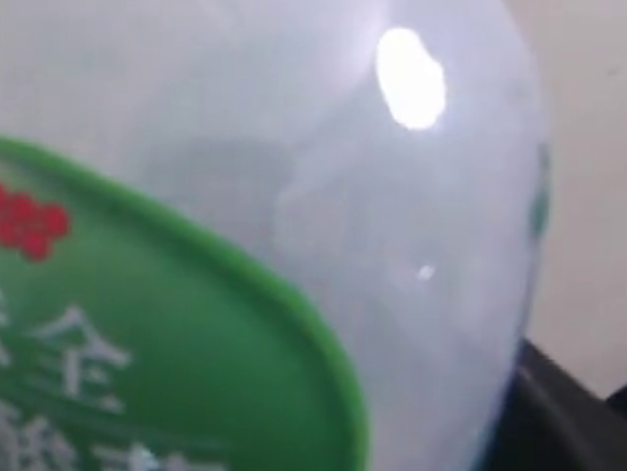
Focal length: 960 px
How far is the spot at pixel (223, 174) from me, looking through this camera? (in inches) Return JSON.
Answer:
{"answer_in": 2.9}
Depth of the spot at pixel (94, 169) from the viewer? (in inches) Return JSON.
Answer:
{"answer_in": 2.9}
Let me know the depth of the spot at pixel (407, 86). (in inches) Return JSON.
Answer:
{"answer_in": 3.2}
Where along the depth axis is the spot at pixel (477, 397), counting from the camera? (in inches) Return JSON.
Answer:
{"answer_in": 3.7}
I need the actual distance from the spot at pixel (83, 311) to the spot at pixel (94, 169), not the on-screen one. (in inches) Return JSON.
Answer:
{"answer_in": 0.4}
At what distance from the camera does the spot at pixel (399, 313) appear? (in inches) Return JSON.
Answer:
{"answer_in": 3.3}
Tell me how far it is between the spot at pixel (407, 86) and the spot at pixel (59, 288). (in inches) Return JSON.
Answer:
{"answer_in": 1.3}
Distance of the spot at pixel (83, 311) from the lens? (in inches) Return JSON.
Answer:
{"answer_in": 3.0}
